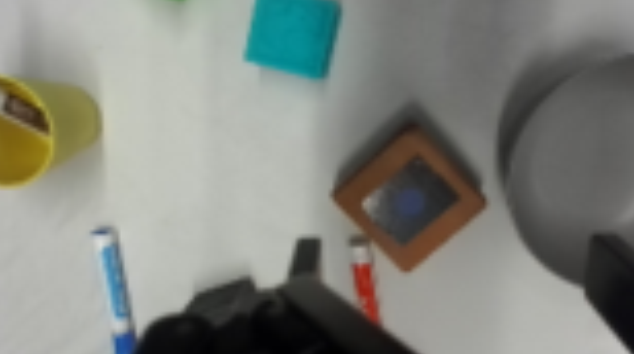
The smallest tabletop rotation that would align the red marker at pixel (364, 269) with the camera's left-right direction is 78°.
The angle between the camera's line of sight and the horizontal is 77°.
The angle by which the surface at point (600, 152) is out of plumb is 89°.
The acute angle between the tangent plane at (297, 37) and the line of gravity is 89°.
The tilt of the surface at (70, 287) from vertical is 90°.
